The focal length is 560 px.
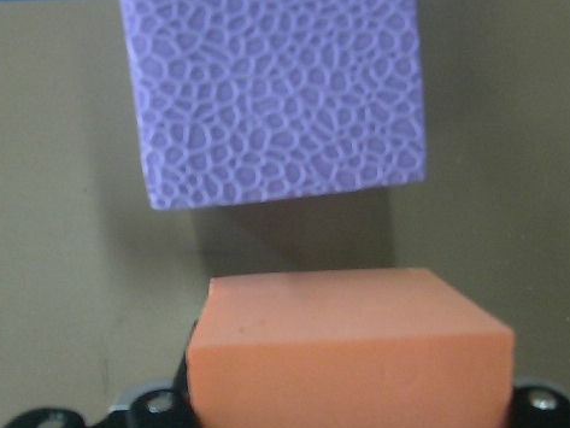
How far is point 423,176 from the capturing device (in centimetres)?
11.7

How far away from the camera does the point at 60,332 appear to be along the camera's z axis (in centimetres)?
18.5

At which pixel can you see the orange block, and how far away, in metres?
(353, 379), 0.108 metres

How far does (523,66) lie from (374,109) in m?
0.09

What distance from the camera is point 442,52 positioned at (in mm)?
177

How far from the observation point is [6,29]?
169 millimetres

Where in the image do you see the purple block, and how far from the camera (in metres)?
(281, 54), 0.112 metres

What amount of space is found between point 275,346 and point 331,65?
2.21 inches

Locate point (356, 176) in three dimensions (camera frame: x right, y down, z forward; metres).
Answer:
(0.015, -0.008, 0.116)

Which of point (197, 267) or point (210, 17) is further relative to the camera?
point (197, 267)

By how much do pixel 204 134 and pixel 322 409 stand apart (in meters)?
0.06

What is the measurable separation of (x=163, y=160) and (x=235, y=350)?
0.04 metres

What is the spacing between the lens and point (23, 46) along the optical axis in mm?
170

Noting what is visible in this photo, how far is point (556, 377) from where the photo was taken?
0.20 meters

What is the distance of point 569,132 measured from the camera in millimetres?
183

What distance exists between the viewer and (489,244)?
0.19 m

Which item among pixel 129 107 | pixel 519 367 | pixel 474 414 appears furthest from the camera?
pixel 519 367

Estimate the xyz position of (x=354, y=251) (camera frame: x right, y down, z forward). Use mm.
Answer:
(23, 12, 186)

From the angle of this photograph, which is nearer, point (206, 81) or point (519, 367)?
point (206, 81)
